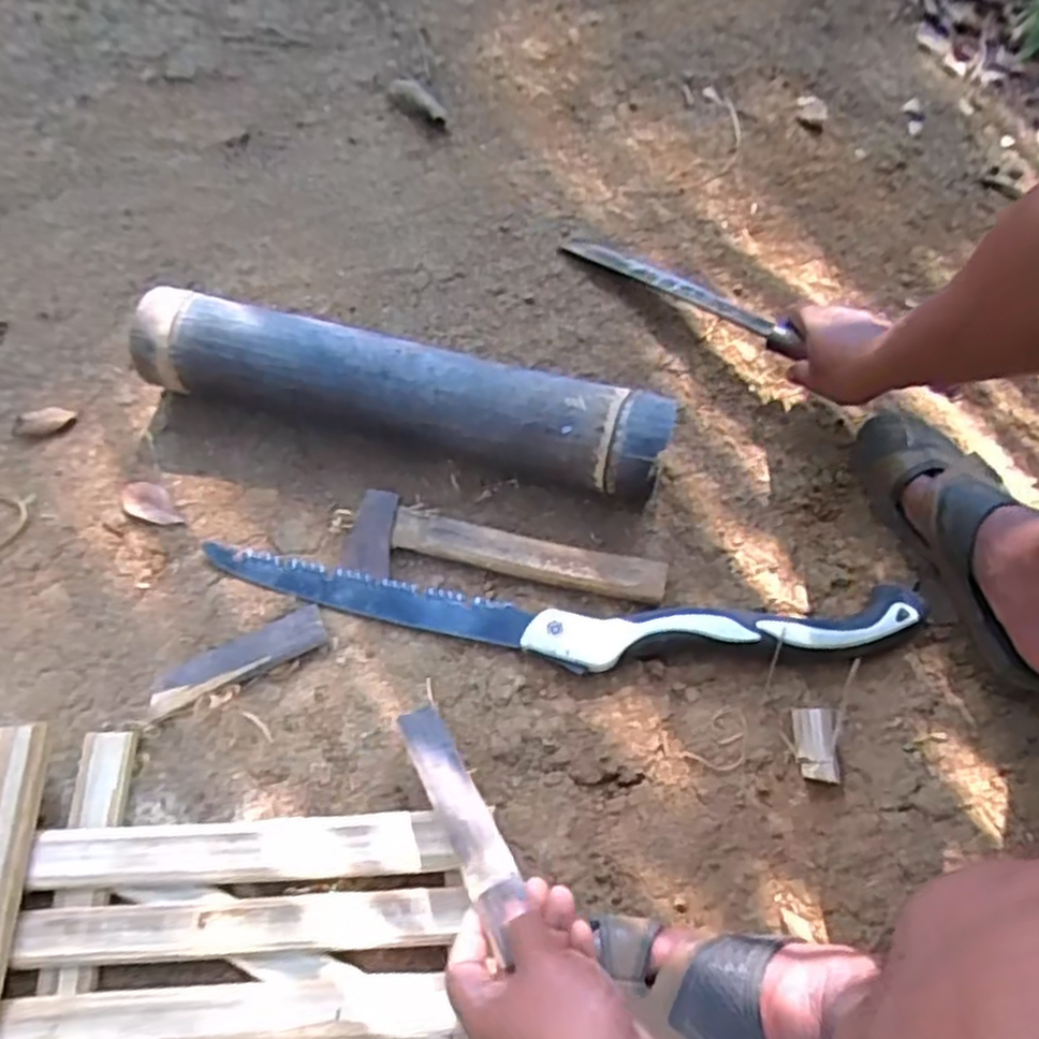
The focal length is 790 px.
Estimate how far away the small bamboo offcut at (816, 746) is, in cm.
63.0
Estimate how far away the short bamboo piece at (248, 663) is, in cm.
63.6
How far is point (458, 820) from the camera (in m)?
0.517
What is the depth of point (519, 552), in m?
0.673
